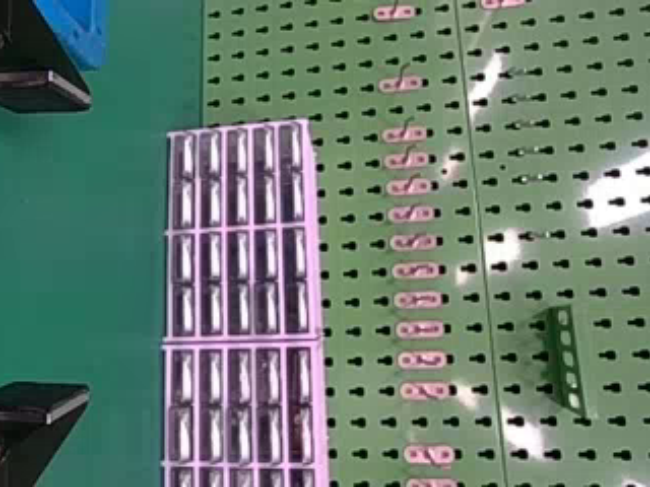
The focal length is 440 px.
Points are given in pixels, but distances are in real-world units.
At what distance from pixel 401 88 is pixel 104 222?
0.583 metres

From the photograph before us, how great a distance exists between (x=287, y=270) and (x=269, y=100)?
0.390m

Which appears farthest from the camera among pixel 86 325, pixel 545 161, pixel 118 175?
pixel 545 161

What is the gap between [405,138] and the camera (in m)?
0.810

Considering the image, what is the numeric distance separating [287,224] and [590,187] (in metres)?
0.523

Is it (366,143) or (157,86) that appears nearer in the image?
(157,86)

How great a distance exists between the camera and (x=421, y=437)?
72.1 centimetres

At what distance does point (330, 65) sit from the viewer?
0.848 m

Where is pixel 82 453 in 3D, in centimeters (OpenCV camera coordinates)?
(-24.7, 21.4, 42.2)

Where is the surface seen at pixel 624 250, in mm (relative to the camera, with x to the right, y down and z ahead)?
(488, 12, 752)

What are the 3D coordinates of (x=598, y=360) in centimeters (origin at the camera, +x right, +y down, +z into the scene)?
(43.1, 18.6, 72.5)

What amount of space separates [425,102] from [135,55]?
0.503 m

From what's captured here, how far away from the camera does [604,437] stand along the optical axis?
70.4cm

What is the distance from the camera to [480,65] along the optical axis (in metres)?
0.826

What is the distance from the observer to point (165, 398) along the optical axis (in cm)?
60.8

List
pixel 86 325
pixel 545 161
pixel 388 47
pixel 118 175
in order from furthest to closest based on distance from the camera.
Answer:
pixel 388 47 > pixel 545 161 > pixel 118 175 > pixel 86 325

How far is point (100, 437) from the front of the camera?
456mm

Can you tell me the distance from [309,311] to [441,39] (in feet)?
1.902

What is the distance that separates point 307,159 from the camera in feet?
2.195

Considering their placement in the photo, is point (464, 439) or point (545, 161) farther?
point (545, 161)

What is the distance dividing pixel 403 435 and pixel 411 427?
1.9cm

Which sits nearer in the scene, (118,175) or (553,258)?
(118,175)

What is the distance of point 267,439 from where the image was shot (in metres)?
0.591
